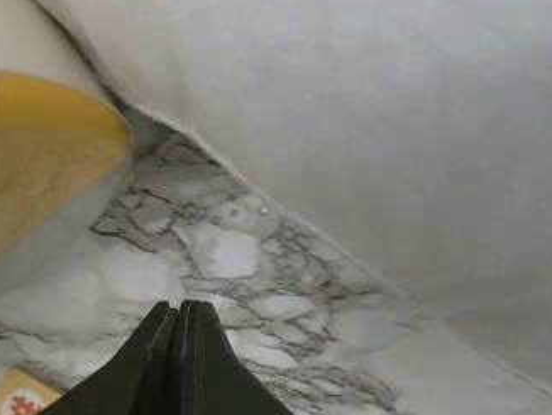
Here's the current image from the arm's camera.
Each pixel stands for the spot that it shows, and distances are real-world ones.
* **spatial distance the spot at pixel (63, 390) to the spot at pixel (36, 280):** 5.2 cm
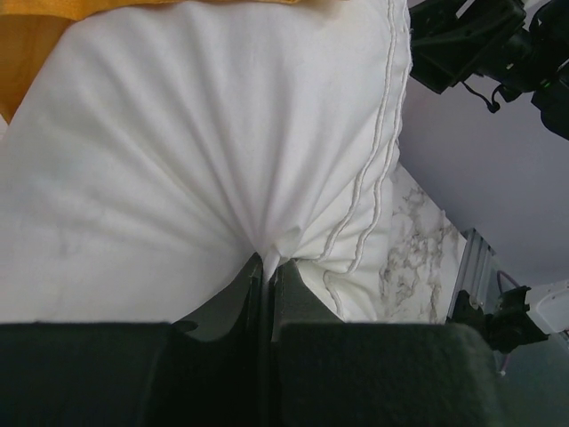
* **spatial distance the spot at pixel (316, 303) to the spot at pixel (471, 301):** 75.1 cm
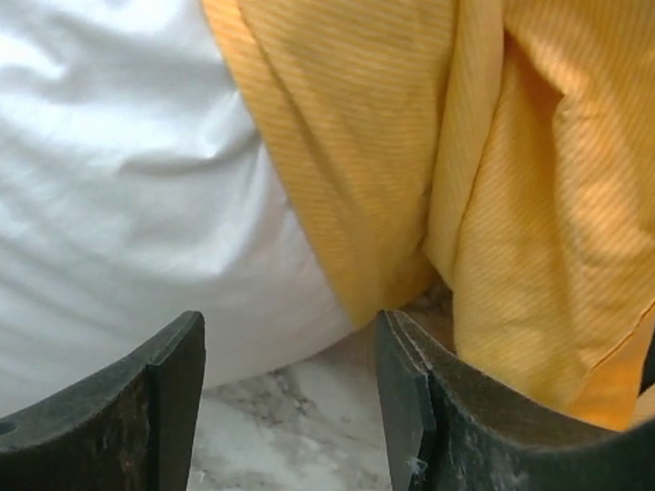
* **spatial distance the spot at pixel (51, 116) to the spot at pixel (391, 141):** 10.9 cm
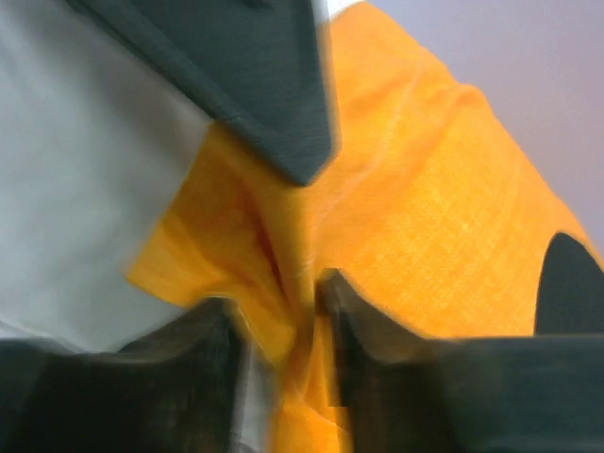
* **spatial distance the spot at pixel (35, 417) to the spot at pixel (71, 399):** 0.5 cm
